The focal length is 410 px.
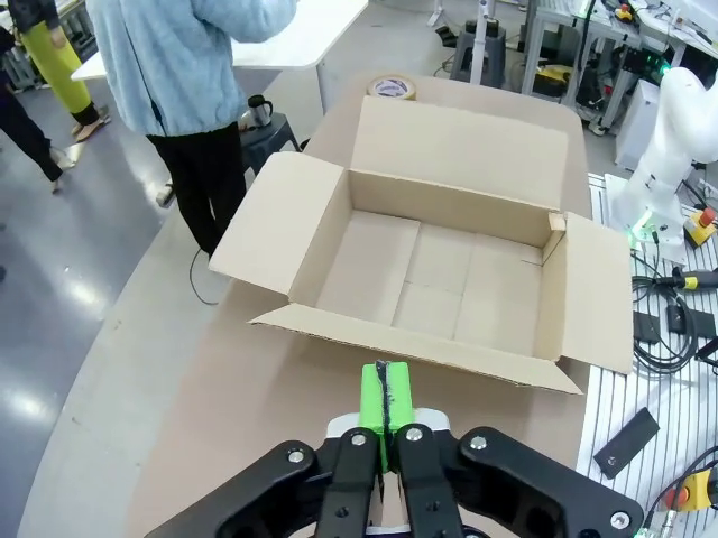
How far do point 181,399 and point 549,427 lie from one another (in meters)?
0.542

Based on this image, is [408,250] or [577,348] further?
[408,250]

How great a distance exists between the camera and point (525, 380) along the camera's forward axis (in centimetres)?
35.0

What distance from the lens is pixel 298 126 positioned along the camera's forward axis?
7.403 feet

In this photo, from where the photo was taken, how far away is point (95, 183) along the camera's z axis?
2.149 meters

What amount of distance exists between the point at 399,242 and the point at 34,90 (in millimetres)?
4934

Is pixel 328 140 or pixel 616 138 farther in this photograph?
pixel 616 138

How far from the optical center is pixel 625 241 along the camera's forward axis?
21.32 inches

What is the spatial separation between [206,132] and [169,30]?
32.6cm

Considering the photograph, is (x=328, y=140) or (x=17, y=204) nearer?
(x=328, y=140)

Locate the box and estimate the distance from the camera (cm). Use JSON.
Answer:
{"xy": [425, 269], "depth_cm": 65.1}

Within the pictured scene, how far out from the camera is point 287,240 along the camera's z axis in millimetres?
559

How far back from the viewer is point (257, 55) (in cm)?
111.3

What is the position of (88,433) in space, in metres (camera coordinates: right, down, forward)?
(-1.131, 0.675, 1.357)

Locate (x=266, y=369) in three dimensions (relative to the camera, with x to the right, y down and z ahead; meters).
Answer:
(-0.132, 0.142, 0.579)

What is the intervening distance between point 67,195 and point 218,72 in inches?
77.71

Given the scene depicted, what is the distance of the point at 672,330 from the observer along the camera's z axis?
69.1cm

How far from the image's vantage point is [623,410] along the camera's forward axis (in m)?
0.629
